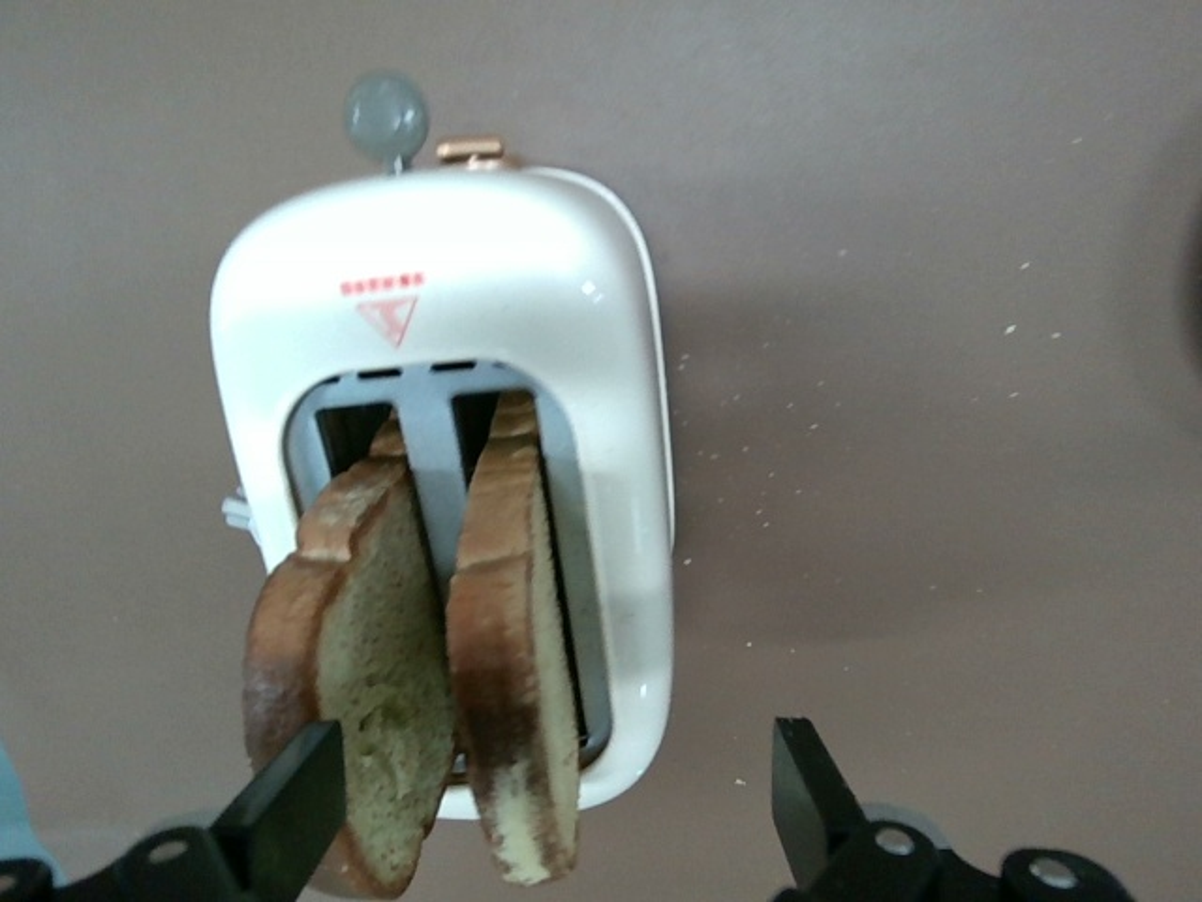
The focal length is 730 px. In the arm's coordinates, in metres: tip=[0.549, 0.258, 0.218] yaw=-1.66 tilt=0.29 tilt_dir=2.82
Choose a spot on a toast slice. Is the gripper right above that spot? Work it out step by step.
Toast slice: pixel (511, 675)
Going straight down, the gripper lands at: (587, 582)
Error right in the image: about -0.010 m
Error up in the image: about 0.015 m (measured parallel to the ground, though from here the point appears below the landing spot)
Image right, in the arm's axes = (cos(yaw), sin(yaw)) = (cos(-1.66), sin(-1.66)) = (-0.089, -0.996)
Image up, in the arm's axes = (-sin(yaw), cos(yaw)) = (0.996, -0.089)
Move = error right * image right + error up * image up = -0.010 * (-0.089, -0.996) + 0.015 * (0.996, -0.089) = (0.016, 0.009) m
Target = tip + move = (0.549, 0.258) + (0.016, 0.009) = (0.565, 0.267) m
Length of the move = sqrt(0.016^2 + 0.009^2) = 0.018 m
Lined up (within 0.02 m)? 0.018 < 0.02, so yes
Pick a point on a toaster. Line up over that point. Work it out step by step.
Toaster: pixel (410, 292)
Going straight down, the gripper lands at: (587, 582)
Error right in the image: about -0.046 m
Error up in the image: about 0.088 m
Image right, in the arm's axes = (cos(yaw), sin(yaw)) = (cos(-1.66), sin(-1.66)) = (-0.089, -0.996)
Image up, in the arm's axes = (-sin(yaw), cos(yaw)) = (0.996, -0.089)
Move = error right * image right + error up * image up = -0.046 * (-0.089, -0.996) + 0.088 * (0.996, -0.089) = (0.092, 0.038) m
Target = tip + move = (0.549, 0.258) + (0.092, 0.038) = (0.641, 0.296) m
Length of the move = sqrt(0.092^2 + 0.038^2) = 0.100 m
Lined up to begin with (within 0.02 m)? 0.100 >= 0.02, so no
